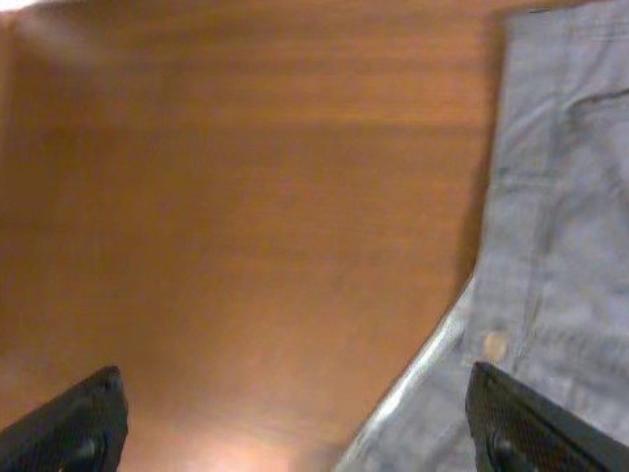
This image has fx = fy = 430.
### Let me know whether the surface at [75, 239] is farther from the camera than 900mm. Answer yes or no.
No

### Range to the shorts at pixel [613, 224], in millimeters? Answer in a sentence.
The z-distance from the camera to the shorts at pixel [613, 224] is 299mm.

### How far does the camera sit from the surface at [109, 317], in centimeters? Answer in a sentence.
The z-distance from the camera to the surface at [109, 317] is 42.0cm.

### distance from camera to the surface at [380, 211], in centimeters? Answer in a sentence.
The camera is separated from the surface at [380, 211] by 34.9cm.

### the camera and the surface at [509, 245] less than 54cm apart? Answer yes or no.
Yes

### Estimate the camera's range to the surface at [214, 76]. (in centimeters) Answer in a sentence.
The estimated depth of the surface at [214, 76] from the camera is 41.3cm.

